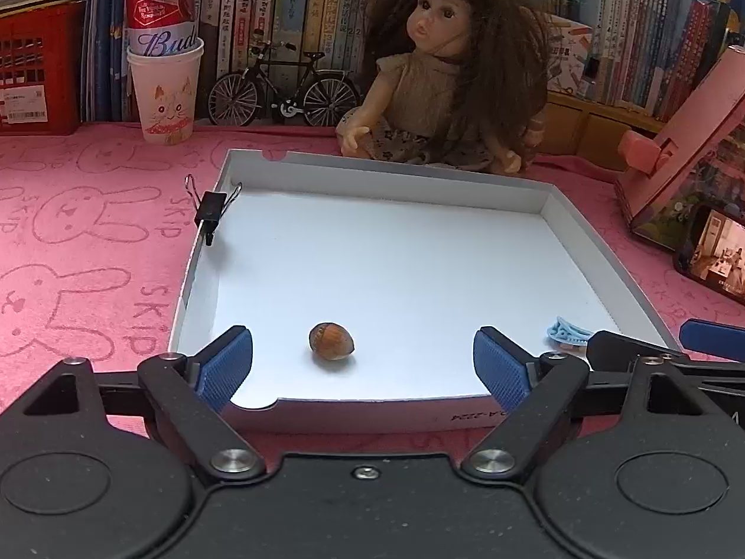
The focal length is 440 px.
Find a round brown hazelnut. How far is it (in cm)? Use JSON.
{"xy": [331, 340], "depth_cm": 22.2}
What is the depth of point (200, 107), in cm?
46.6
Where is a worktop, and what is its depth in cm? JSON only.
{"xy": [44, 233], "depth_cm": 26.4}
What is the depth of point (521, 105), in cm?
39.5
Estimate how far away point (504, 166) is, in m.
0.399
